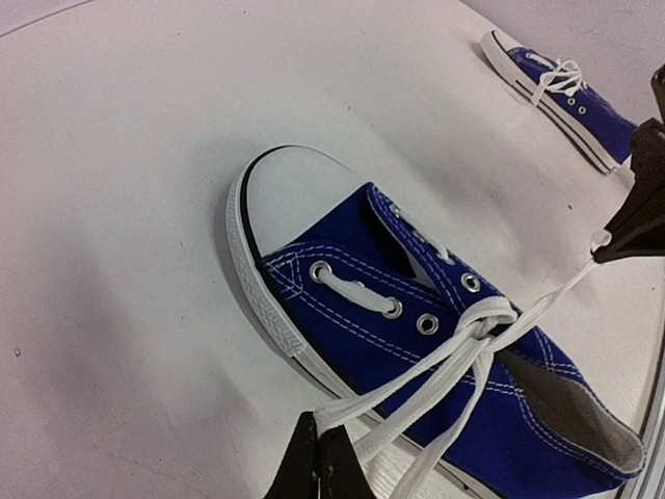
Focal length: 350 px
* **measured depth of the point at x=302, y=314:** 148 mm
* **3D dist the point at x=302, y=314 to the point at x=373, y=136:** 165 mm
* **the point at x=201, y=24 camera distance:** 295 mm
* **dist the point at x=201, y=24 to the point at x=286, y=185:** 255 mm
